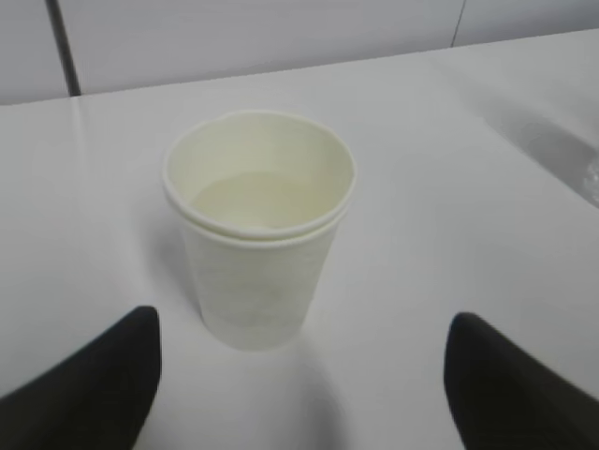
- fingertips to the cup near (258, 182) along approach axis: 8.9 centimetres
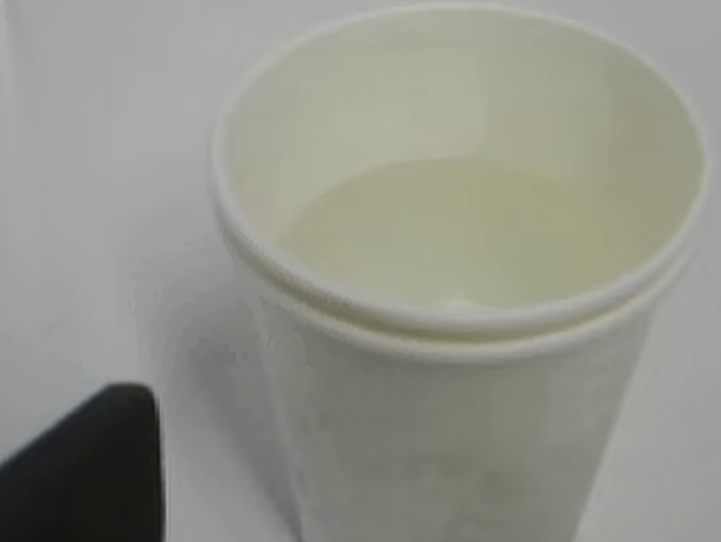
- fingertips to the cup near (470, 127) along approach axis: 6.8 centimetres
